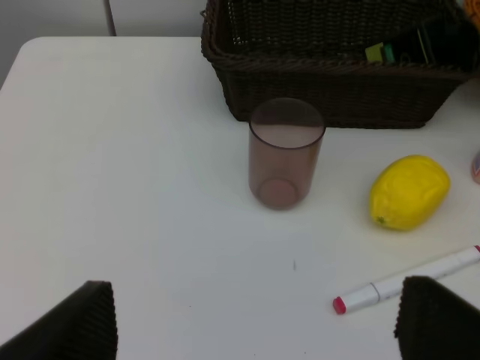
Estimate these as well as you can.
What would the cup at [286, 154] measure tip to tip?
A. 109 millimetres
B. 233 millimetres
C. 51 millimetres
A
